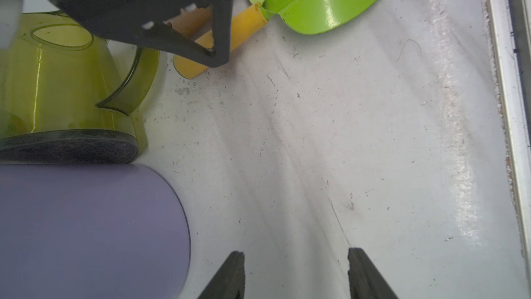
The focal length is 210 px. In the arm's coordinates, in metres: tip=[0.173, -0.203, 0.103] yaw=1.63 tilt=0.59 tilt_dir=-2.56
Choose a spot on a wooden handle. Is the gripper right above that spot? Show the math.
Wooden handle: at (249, 20)
Spot straight below the gripper: (321, 204)
Error right in the picture ≈ -0.051 m
Error up in the picture ≈ 0.141 m
Picture right, in the arm's axes = (cos(yaw), sin(yaw)) = (cos(1.63), sin(1.63)) = (-0.059, 0.998)
Picture up, in the arm's axes = (-sin(yaw), cos(yaw)) = (-0.998, -0.059)
Move = error right × picture right + error up × picture up = -0.051 × (-0.059, 0.998) + 0.141 × (-0.998, -0.059) = (-0.138, -0.059) m
Goal = tip + move = (0.173, -0.203) + (-0.138, -0.059) = (0.035, -0.262) m
Length of the move = √((-0.138)² + (-0.059)²) = 0.150 m
Lined up (within 0.02 m)? 0.150 ≥ 0.02, so no
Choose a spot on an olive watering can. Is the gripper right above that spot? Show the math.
Olive watering can: at (53, 103)
Spot straight below the gripper: (321, 204)
Error right in the picture ≈ -0.195 m
Error up in the picture ≈ 0.080 m
Picture right, in the arm's axes = (cos(yaw), sin(yaw)) = (cos(1.63), sin(1.63)) = (-0.059, 0.998)
Picture up, in the arm's axes = (-sin(yaw), cos(yaw)) = (-0.998, -0.059)
Move = error right × picture right + error up × picture up = -0.195 × (-0.059, 0.998) + 0.080 × (-0.998, -0.059) = (-0.068, -0.199) m
Goal = tip + move = (0.173, -0.203) + (-0.068, -0.199) = (0.105, -0.402) m
Length of the move = √((-0.068)² + (-0.199)²) = 0.210 m
Lined up (within 0.02 m)? 0.210 ≥ 0.02, so no
